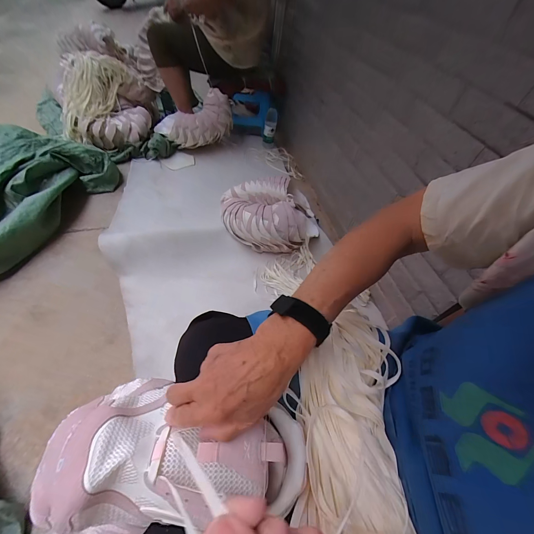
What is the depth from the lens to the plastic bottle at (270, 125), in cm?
142.1
